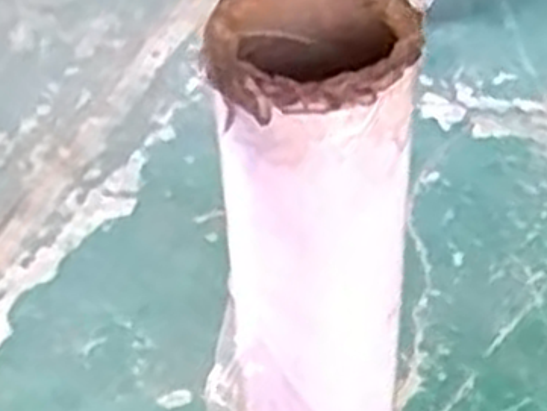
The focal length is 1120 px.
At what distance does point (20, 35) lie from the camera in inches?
88.58

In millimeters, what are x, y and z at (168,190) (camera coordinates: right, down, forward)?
(-171, -24, 1909)

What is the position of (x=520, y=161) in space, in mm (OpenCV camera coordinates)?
(420, -76, 1888)

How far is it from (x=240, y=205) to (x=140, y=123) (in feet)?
5.007

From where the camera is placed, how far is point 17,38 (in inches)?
88.64

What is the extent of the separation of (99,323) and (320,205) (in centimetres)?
127.0

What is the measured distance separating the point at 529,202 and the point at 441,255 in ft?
0.628

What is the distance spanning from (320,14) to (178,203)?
136.5 centimetres

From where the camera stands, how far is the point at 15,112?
208.6 cm

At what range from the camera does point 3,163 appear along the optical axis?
199.3 centimetres

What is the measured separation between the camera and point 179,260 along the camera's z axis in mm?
1776

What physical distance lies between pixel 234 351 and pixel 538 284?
3.850ft

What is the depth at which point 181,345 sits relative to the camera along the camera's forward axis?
1663mm

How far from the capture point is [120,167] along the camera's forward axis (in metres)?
1.969

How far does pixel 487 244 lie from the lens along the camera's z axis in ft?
5.883

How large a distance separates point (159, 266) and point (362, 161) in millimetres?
1307

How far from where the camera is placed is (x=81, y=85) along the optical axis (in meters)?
2.141

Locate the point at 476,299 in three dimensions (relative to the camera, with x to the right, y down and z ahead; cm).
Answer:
(31.0, 14.3, 169.2)
